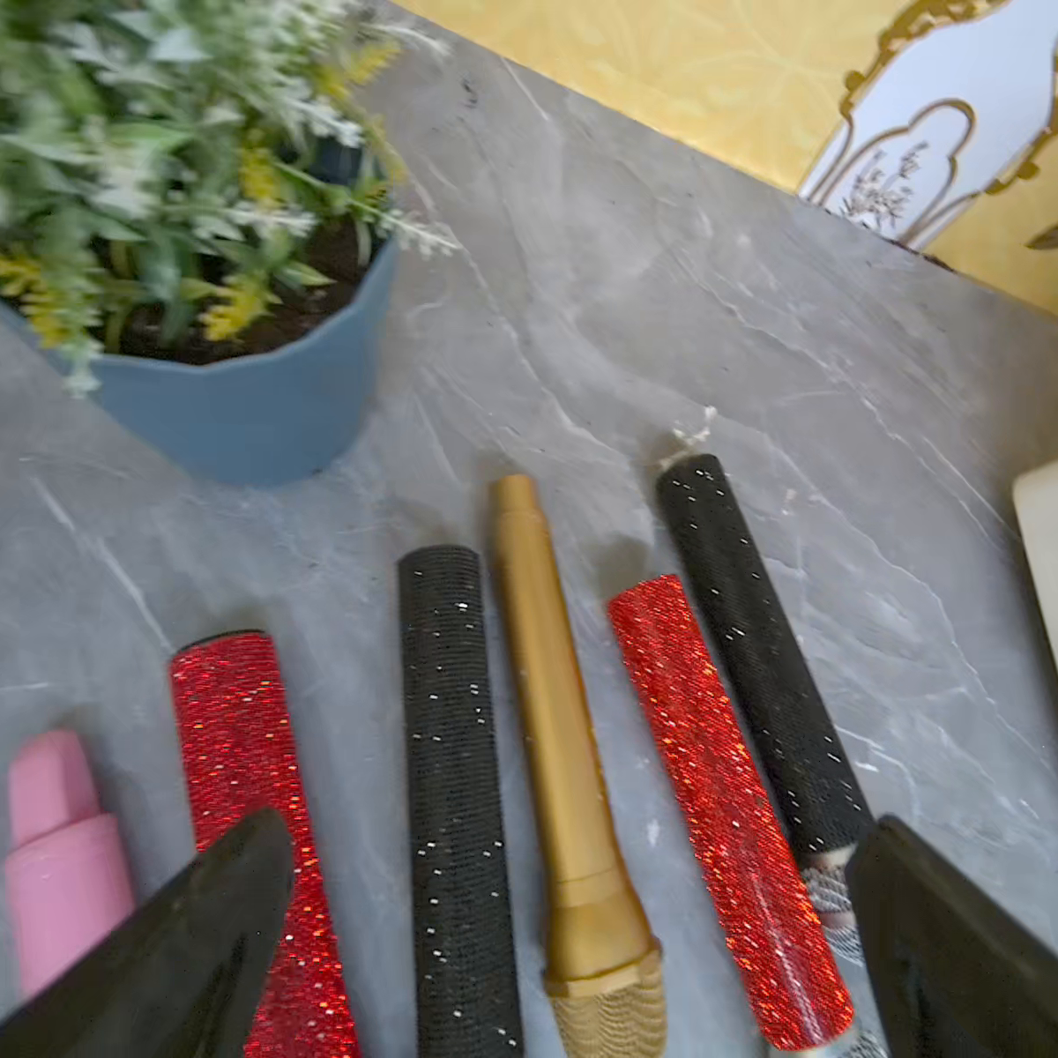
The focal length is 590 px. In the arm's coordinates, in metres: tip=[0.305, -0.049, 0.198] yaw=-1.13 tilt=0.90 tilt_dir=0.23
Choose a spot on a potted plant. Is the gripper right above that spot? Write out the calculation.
Potted plant: at (249, 404)
Going straight down, the gripper lands at: (458, 808)
Gap right in the image: about -0.087 m
Gap up in the image: about 0.123 m
Image right, in the arm's axes = (cos(yaw), sin(yaw)) = (cos(-1.13), sin(-1.13)) = (0.427, -0.904)
Image up, in the arm's axes = (-sin(yaw), cos(yaw)) = (0.904, 0.427)
Move = gap right * image right + gap up * image up = -0.087 * (0.427, -0.904) + 0.123 * (0.904, 0.427) = (0.074, 0.131) m
Goal = tip + move = (0.305, -0.049) + (0.074, 0.131) = (0.379, 0.082) m
Length of the move = sqrt(0.074^2 + 0.131^2) = 0.150 m
Lined up (within 0.02 m)? 0.150 >= 0.02, so no
